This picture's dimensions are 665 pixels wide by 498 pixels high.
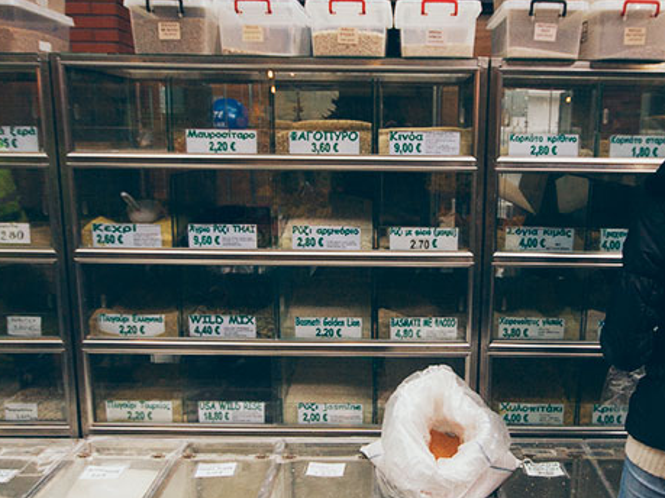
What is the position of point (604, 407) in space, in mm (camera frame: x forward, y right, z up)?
(2502, 1247, -723)

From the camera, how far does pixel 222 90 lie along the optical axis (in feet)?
7.97

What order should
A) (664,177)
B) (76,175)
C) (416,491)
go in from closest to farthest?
1. (664,177)
2. (416,491)
3. (76,175)

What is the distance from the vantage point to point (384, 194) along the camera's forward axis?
2408 millimetres

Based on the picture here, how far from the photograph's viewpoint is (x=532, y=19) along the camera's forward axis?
7.04 ft

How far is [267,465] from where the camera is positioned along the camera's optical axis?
2.33 m

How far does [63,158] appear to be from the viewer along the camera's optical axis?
232 cm

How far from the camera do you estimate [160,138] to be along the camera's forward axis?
2456mm

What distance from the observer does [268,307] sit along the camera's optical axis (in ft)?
8.43

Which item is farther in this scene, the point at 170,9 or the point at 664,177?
the point at 170,9

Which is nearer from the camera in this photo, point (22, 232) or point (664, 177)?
point (664, 177)

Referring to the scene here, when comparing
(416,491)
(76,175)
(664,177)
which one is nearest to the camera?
(664,177)

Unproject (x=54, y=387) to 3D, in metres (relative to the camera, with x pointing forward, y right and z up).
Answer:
(2.75, -1.34, -0.67)

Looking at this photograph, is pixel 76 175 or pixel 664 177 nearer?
pixel 664 177

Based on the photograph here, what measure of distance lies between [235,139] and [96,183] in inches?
27.2

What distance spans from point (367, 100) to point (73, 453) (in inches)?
77.8

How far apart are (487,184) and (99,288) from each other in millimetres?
1782

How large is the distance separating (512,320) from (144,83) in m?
1.95

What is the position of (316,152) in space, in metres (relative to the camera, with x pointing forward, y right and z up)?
(2.30, -0.06, 0.40)

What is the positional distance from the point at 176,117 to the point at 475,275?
4.79ft

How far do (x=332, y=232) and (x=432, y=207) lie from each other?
17.5 inches

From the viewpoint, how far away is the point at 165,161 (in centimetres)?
230

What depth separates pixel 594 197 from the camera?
2.39 m
